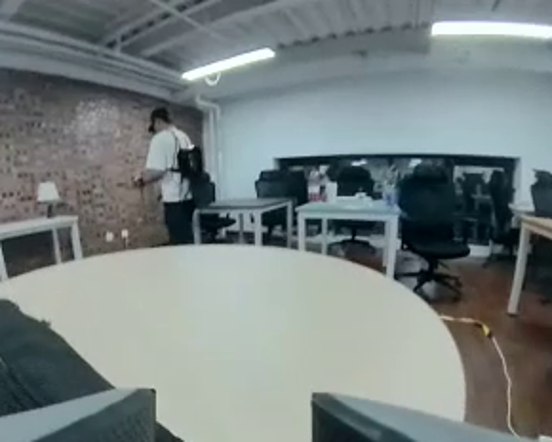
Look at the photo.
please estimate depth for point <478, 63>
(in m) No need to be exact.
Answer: 2.83 m
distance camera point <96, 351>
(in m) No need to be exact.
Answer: 0.33 m
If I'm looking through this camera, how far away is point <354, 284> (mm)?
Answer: 589 mm
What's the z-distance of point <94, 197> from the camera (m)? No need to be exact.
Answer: 2.94 m
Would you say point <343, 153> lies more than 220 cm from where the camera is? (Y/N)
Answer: Y
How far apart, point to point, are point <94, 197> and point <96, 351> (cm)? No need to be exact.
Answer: 324 cm
